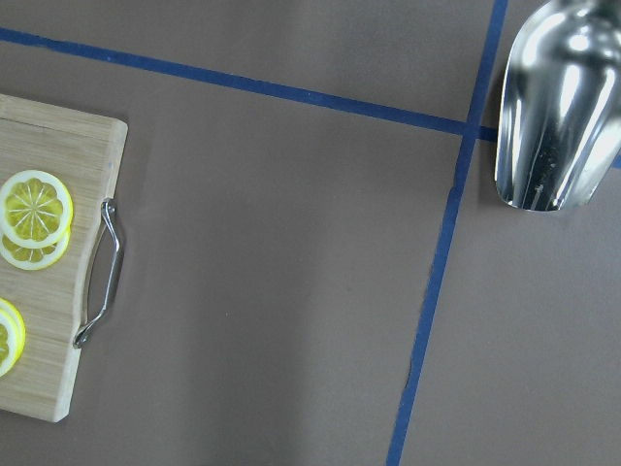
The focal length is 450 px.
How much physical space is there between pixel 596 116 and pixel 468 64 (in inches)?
3.84

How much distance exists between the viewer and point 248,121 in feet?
1.156

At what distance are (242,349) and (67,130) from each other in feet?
0.712

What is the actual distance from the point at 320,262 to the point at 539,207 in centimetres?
16.7

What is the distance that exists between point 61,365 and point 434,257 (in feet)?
0.990

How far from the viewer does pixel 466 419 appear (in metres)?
0.347

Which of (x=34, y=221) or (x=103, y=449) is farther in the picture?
(x=103, y=449)

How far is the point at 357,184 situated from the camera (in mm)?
349

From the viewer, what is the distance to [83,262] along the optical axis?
0.348 m

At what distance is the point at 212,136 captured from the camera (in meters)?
0.354

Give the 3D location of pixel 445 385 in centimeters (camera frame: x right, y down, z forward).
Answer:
(10.4, 12.0, 34.8)

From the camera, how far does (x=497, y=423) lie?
0.346m

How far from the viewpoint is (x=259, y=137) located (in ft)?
1.155

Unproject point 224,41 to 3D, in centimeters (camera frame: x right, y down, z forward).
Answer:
(-6.8, -15.0, 35.2)

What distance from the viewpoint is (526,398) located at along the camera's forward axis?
345 millimetres
